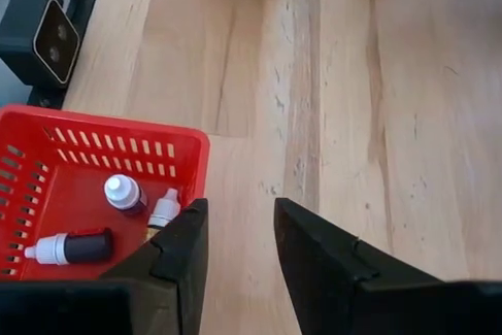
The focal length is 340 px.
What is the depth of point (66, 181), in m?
0.215
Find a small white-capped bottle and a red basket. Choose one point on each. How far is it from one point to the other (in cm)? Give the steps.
Small white-capped bottle: at (125, 194), depth ≈ 17.5 cm
Red basket: at (52, 154), depth ≈ 20.5 cm
Offset across the image ≈ 5.7 cm
Depth offset = 20.5 - 17.5 = 3.0 cm
Distance = √(offset across the image² + depth offset²) = √(5.7² + 3.0²) = 6.4 cm
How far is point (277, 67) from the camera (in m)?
0.252
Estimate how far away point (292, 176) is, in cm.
22.3
